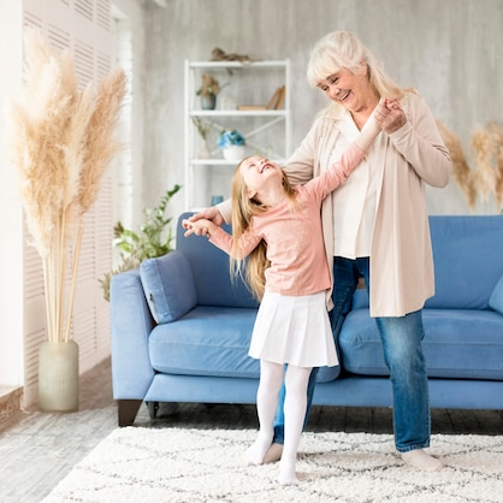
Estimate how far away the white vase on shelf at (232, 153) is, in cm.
648.4
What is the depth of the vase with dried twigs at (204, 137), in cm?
663.3
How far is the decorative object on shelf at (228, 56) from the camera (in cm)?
651.6
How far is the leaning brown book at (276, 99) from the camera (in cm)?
648.4
